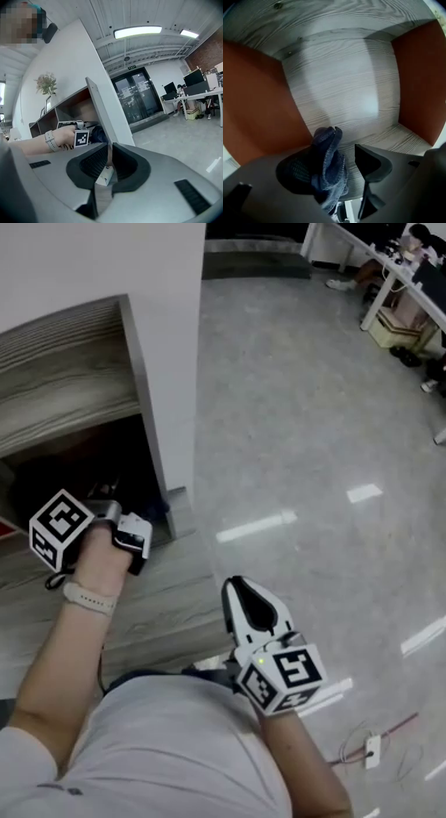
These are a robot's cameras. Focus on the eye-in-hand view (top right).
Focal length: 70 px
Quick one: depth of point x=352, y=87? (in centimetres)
13 centimetres
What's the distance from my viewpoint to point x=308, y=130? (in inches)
6 inches
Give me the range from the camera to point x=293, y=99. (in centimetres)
13 centimetres
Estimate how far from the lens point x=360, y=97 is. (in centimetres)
14 centimetres
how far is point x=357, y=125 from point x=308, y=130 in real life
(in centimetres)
12 centimetres
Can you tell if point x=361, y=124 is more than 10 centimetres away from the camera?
Yes
